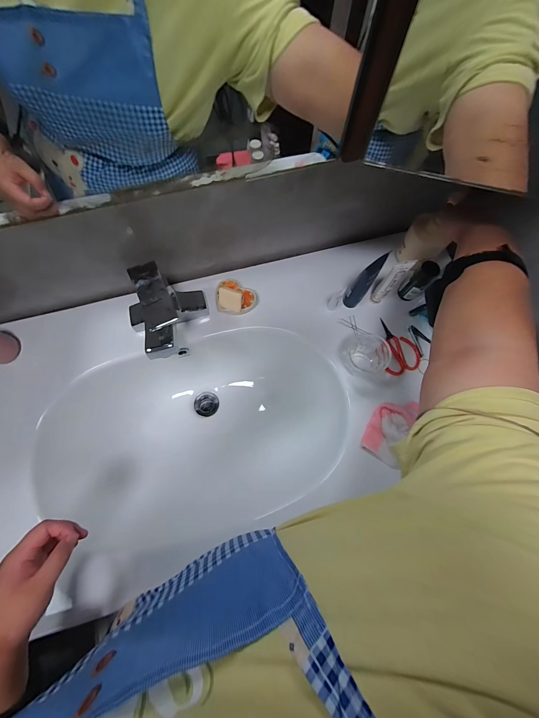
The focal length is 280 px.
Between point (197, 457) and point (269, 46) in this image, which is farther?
point (197, 457)

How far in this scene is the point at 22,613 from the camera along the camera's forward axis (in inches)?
10.82

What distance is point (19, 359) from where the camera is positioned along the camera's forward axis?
0.506m

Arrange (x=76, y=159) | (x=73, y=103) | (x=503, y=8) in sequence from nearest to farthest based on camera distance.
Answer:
(x=503, y=8)
(x=73, y=103)
(x=76, y=159)

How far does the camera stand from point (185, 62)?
0.408 m

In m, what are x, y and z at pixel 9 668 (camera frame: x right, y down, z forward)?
(-0.250, 0.298, 0.264)

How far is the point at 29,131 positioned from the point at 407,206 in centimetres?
77.2

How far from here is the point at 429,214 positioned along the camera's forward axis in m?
0.500

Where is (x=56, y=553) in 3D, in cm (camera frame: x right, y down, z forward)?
(-23.7, 21.6, 30.6)

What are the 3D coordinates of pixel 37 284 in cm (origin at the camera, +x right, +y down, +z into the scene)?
(-43.1, -13.8, 51.0)

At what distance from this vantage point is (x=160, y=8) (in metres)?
0.369

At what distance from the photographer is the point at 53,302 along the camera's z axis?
54.7 centimetres

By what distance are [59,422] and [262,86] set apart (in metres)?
0.659

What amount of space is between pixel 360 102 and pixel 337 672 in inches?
15.18

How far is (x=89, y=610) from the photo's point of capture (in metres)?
0.394

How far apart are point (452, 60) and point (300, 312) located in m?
0.473

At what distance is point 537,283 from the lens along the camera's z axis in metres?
0.625

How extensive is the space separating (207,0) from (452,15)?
33.0cm

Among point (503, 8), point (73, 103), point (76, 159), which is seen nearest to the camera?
point (503, 8)

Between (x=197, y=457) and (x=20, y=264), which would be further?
(x=197, y=457)

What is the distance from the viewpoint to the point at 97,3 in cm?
36.9

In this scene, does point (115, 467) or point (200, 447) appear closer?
point (115, 467)

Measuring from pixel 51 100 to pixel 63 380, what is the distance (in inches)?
18.16
